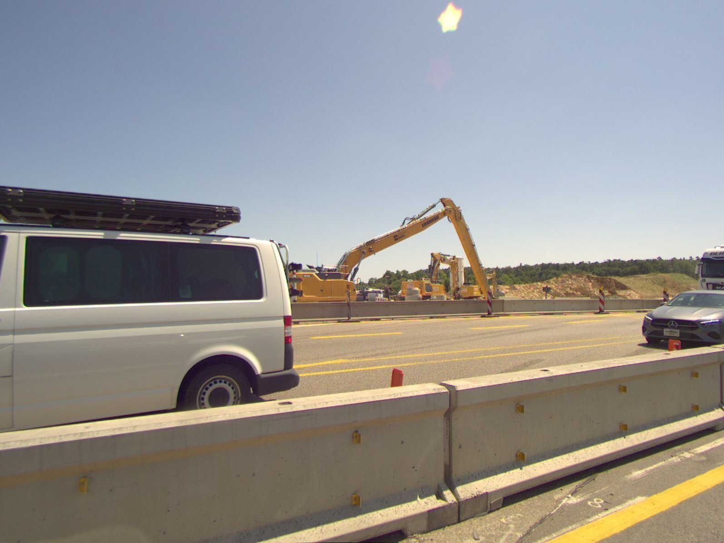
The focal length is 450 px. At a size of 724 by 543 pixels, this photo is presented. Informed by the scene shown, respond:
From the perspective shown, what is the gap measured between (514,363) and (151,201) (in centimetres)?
677

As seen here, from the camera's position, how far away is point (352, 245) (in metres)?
26.5

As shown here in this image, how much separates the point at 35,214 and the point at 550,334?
12624 millimetres

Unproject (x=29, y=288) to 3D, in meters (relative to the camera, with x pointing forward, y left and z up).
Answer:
(3.60, 2.73, -0.14)

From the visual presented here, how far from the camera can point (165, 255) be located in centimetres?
415

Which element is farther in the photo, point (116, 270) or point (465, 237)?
point (465, 237)

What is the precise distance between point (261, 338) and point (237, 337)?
0.26 meters

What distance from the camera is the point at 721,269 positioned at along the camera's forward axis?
2575 centimetres

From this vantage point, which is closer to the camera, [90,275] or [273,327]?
[90,275]

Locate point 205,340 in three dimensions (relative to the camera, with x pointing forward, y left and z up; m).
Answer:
(4.27, 1.51, -0.65)

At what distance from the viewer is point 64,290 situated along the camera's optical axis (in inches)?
146

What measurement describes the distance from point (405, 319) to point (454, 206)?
1575 centimetres

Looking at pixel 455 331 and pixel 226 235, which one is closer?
pixel 226 235

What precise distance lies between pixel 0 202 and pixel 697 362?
22.0 ft

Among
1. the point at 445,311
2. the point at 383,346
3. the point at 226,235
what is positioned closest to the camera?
the point at 226,235

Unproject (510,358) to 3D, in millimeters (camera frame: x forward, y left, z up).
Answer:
(8723, -2892, -1617)

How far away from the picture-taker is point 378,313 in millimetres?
19185

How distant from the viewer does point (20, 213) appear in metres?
4.28

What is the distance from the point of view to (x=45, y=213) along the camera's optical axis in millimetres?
4134

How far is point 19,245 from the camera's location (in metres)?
3.64

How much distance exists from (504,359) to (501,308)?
1440 centimetres

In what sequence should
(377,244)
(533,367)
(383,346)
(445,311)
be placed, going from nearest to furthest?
(533,367) → (383,346) → (445,311) → (377,244)

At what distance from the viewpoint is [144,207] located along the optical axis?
4192mm
